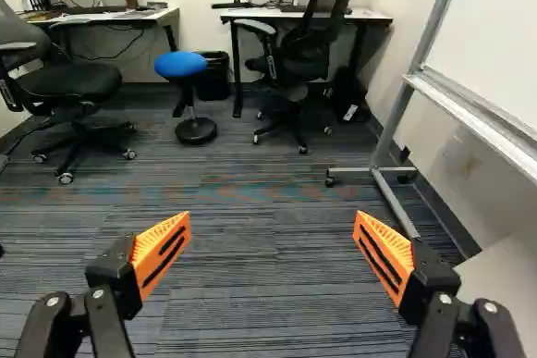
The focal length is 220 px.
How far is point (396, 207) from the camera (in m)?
1.118
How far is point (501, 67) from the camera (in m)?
0.593
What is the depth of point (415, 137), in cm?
136.4
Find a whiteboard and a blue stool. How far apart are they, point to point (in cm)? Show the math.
Whiteboard: at (493, 46), depth ≈ 61.4 cm
Blue stool: at (180, 67), depth ≈ 128.0 cm
Gap across the image ≈ 117.2 cm
Depth gap = 128.0 - 61.4 = 66.6 cm
Straight-line distance = √(gap across the image² + depth gap²) = √(117.2² + 66.6²) = 134.8 cm
